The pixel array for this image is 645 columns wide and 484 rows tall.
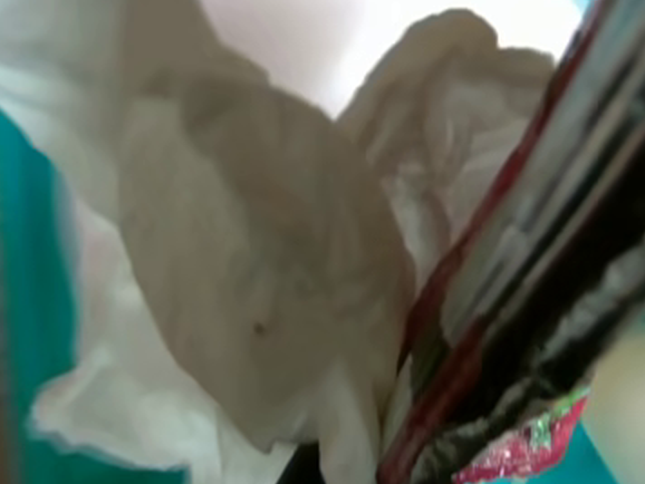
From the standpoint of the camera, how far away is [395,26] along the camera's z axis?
19.6cm

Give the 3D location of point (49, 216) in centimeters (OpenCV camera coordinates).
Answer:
(-9.2, -0.9, 20.8)

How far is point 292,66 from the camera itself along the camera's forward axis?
197mm

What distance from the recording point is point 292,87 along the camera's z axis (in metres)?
0.199

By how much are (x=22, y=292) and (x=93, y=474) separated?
77 millimetres

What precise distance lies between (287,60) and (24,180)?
0.096 m

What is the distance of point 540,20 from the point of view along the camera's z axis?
187 millimetres

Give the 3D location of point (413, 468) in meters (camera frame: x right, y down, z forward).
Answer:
(0.011, 0.026, 0.068)

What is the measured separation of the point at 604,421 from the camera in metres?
0.213

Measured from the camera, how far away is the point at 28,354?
0.215m

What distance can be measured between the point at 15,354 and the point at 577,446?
0.733ft

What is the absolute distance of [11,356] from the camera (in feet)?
0.709

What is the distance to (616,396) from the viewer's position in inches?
8.14

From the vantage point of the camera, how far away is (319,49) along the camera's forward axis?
19.7 cm

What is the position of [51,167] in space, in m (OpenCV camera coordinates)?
(-0.091, -0.025, 0.204)
